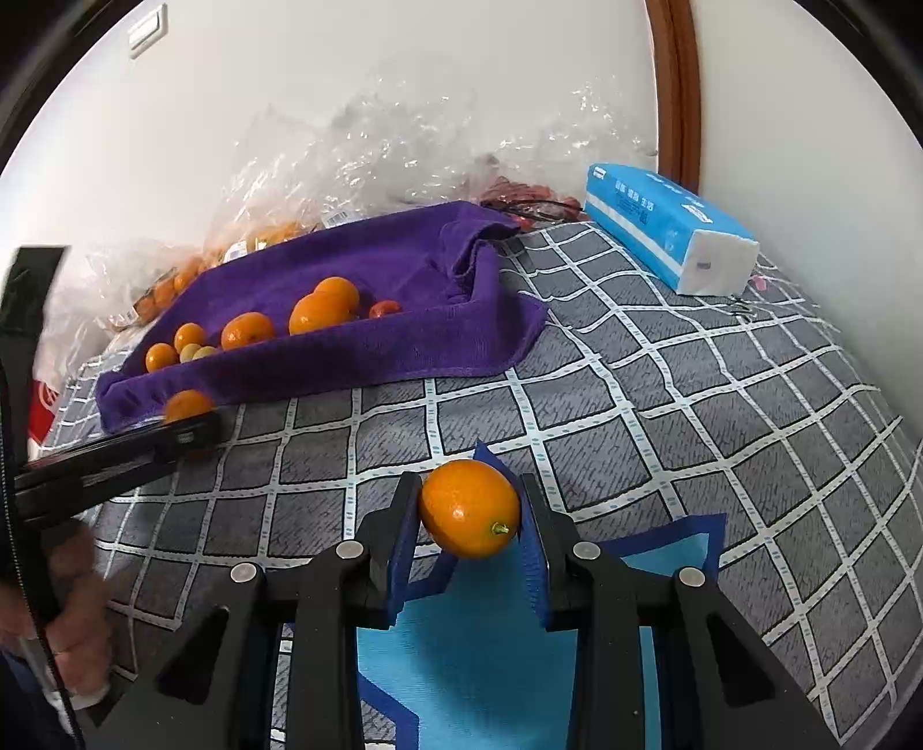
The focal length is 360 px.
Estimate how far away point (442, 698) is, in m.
0.080
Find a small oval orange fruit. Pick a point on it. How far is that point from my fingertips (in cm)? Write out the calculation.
Where the fingertips would meet: pixel (470, 491), depth ≈ 12.9 cm
Small oval orange fruit: pixel (471, 508), depth ≈ 9.7 cm
Forward = object depth - fingertip depth = 9.7 - 12.9 = -3.2 cm
Right of the fingertips ≈ 0.0 cm
Down from the fingertips ≈ -0.4 cm
Total distance = √(forward² + right² + down²) = √((-3.2)² + 0.0² + (-0.4)²) = 3.2 cm
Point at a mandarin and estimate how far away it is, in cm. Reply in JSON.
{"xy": [188, 404], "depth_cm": 15.7}
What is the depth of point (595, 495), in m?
0.129
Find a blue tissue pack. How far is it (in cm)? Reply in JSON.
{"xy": [663, 230], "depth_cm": 20.7}
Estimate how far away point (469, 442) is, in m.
0.156
